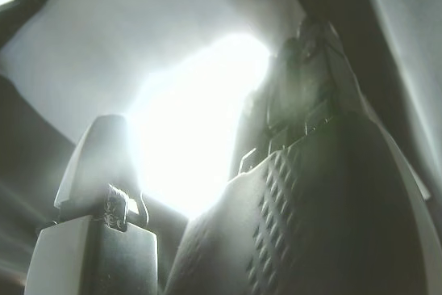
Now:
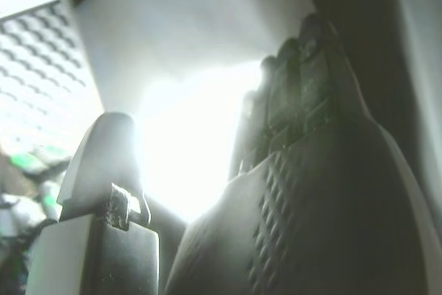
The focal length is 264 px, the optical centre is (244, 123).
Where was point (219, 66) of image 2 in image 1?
[193, 51]
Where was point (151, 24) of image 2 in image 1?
[118, 15]
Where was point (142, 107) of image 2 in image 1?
[124, 103]
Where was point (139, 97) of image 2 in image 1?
[119, 92]
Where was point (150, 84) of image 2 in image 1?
[128, 78]
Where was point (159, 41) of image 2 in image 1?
[129, 32]
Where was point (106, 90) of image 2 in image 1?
[87, 88]
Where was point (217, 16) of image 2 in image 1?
out of view
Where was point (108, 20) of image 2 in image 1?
[76, 17]
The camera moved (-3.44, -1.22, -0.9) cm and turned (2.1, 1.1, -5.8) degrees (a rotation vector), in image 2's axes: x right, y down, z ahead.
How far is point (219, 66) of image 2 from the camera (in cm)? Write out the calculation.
Same point in image 1: (193, 51)
Lens distortion: small
Corrected for the turn = (193, 51) rotated by (-2.1, -1.1, 5.8) degrees = (195, 56)
Shift in x = 195 - 219 = -24 px
Pixels from centre = 195 - 244 = -49 px
Depth = (focal length * move right - pixels from centre * move ahead) / shift = (264 * (-3.44) - (-49) * (-0.9)) / (-24) = (-908.16 - 44.1) / (-24) = -952.26 / (-24) = 39.7 cm
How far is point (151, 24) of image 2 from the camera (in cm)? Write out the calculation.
Same point in image 1: (118, 15)
Lens distortion: small
Corrected for the turn = (118, 15) rotated by (-2.1, -1.1, 5.8) degrees = (125, 13)
Shift in x = 125 - 151 = -26 px
Pixels from centre = 125 - 244 = -119 px
Depth = (focal length * move right - pixels from centre * move ahead) / shift = (264 * (-3.44) - (-119) * (-0.9)) / (-26) = (-908.16 - 107.1) / (-26) = -1015.26 / (-26) = 39.0 cm
